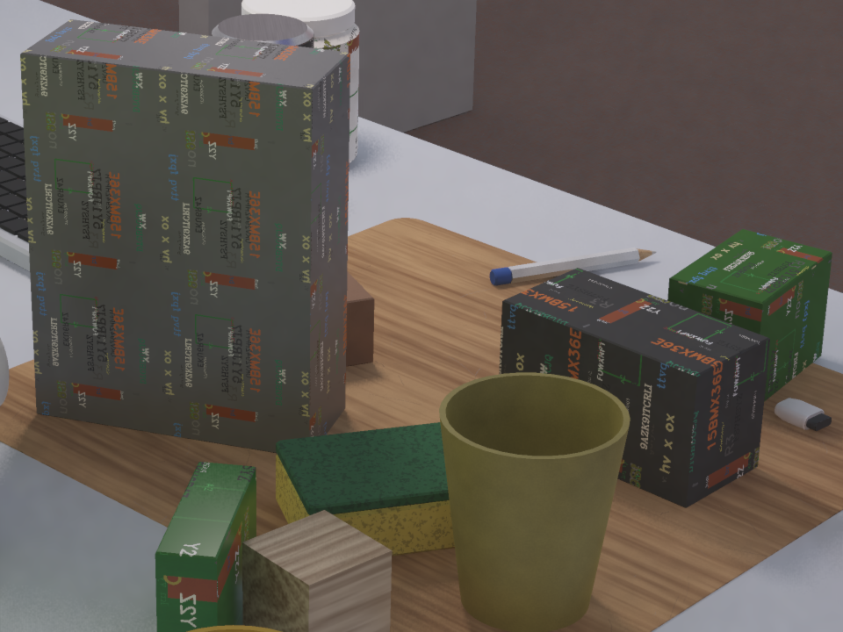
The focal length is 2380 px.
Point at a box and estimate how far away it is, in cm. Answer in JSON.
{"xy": [187, 232], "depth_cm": 122.4}
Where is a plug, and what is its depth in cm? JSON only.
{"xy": [802, 414], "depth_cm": 130.1}
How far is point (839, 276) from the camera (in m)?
3.275
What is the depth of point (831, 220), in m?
3.459
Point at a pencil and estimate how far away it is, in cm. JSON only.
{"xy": [567, 264], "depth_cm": 148.4}
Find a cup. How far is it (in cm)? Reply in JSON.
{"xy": [530, 501], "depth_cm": 106.6}
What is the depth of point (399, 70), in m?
3.687
